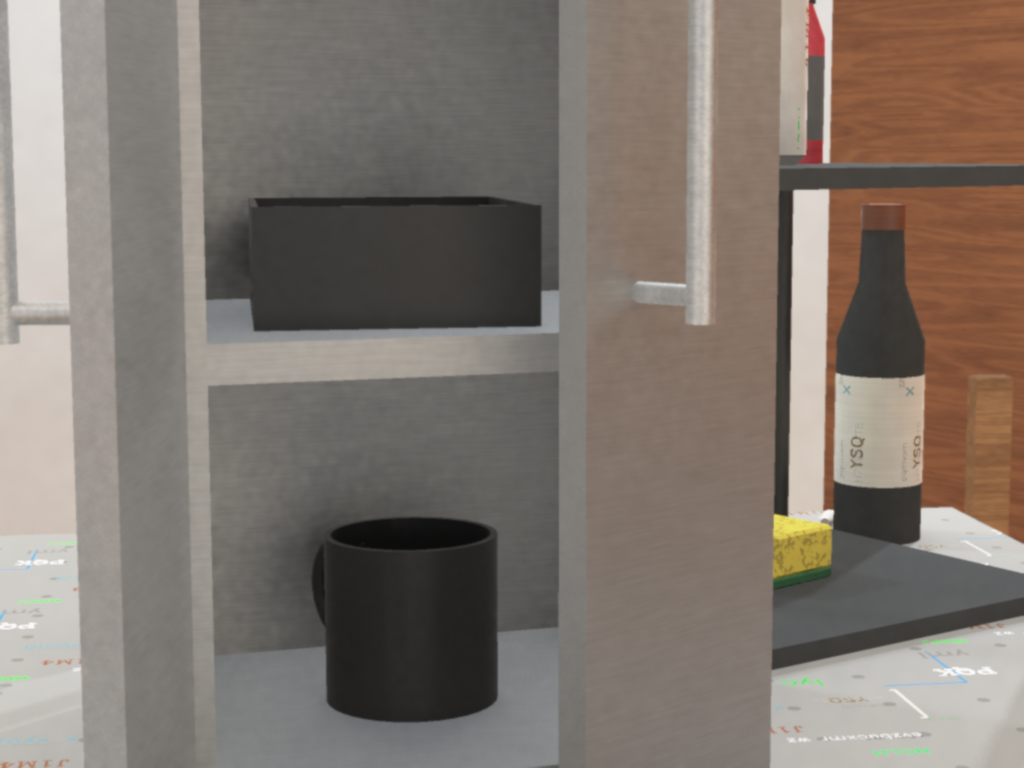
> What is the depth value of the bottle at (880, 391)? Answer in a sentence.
The camera is 1.265 m from the bottle at (880, 391).
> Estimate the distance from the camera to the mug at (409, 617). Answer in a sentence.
It's roughly 0.830 m from the lens.
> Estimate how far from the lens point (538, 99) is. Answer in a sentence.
Its depth is about 0.963 m.
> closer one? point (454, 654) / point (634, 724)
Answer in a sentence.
Point (634, 724) is closer to the camera.
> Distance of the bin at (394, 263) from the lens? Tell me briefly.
Around 0.769 m.
